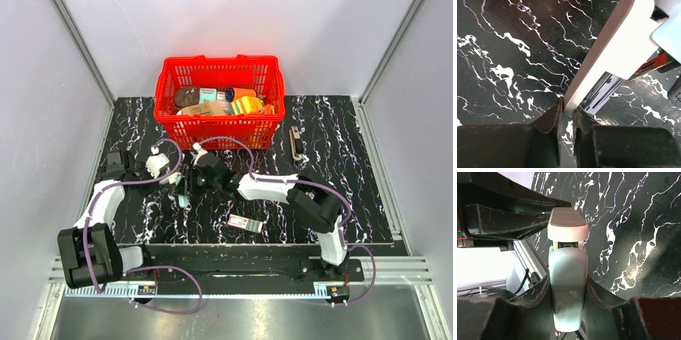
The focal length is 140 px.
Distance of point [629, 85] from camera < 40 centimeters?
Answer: Yes.
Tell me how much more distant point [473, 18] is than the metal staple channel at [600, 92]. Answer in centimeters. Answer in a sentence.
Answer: The depth offset of point [473, 18] relative to the metal staple channel at [600, 92] is 9.6 centimeters.
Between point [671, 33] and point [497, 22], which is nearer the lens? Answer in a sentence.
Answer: Of point [497, 22] and point [671, 33], the lower depth value goes to point [671, 33].
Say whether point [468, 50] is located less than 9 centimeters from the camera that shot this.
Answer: No.
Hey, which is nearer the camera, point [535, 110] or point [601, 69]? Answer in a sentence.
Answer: Point [535, 110] and point [601, 69] differ in depth, and the closer of them is point [601, 69].
